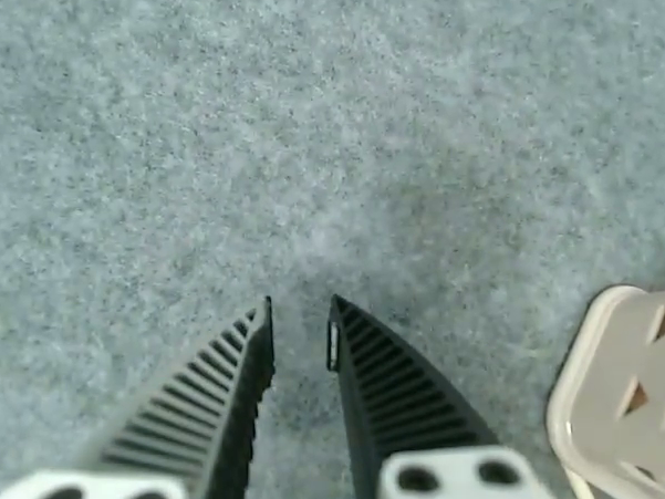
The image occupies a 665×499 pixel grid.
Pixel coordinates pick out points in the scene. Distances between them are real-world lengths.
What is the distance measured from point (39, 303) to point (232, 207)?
2.39 inches

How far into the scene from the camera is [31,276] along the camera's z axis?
14.1 centimetres

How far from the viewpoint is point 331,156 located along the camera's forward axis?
161 mm

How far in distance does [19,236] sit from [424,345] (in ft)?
0.408

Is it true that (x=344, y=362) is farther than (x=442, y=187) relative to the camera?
No

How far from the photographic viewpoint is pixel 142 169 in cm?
15.0

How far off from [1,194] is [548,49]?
184 millimetres

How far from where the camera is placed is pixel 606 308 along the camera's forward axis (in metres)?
0.166

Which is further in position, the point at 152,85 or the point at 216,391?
the point at 152,85

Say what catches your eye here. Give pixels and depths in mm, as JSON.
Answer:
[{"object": "basket", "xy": [621, 406], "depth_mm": 139}]

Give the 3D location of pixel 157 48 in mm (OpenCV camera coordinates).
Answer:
(-54, -62, 155)

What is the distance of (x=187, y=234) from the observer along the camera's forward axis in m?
0.150

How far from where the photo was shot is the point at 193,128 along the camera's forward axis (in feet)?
0.506

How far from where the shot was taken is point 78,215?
14.5 centimetres

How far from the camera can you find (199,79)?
156 mm

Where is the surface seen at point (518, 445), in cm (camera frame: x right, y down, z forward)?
(5.9, 6.2, 16.0)

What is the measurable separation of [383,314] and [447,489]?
84 mm

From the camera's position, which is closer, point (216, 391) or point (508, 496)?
point (508, 496)
